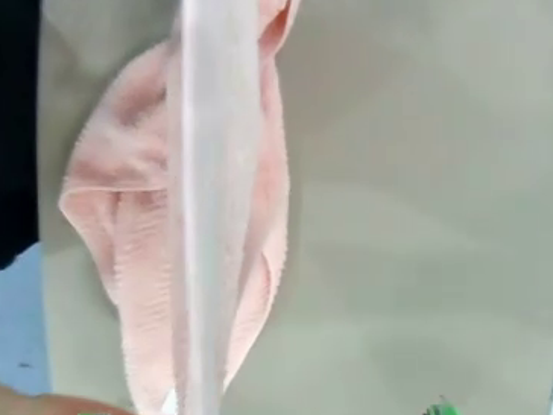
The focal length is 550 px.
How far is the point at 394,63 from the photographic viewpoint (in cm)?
54.2

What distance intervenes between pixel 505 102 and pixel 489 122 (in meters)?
0.027

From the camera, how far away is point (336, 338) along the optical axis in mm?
572

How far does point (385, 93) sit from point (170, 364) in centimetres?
37.6

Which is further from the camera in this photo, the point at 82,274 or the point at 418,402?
the point at 82,274

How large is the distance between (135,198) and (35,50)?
0.779 feet

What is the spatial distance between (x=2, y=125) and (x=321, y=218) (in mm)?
371

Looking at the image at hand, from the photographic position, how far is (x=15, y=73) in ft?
1.928

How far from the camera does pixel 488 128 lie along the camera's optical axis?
0.530 m

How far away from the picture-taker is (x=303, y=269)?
0.573m

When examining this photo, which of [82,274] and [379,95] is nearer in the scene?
[379,95]

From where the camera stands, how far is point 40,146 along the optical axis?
2.013ft

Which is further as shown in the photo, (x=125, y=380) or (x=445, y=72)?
(x=125, y=380)

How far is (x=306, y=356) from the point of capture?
1.900ft

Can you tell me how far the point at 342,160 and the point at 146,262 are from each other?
242 millimetres

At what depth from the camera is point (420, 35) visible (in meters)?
0.535

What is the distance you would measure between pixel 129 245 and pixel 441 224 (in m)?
0.337

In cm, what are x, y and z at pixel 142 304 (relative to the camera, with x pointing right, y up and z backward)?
(-15.3, -10.9, -60.5)

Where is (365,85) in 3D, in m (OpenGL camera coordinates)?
(0.090, 0.125, -0.549)

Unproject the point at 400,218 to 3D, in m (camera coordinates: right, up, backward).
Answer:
(0.126, -0.010, -0.552)

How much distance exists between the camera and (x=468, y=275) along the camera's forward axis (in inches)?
21.43
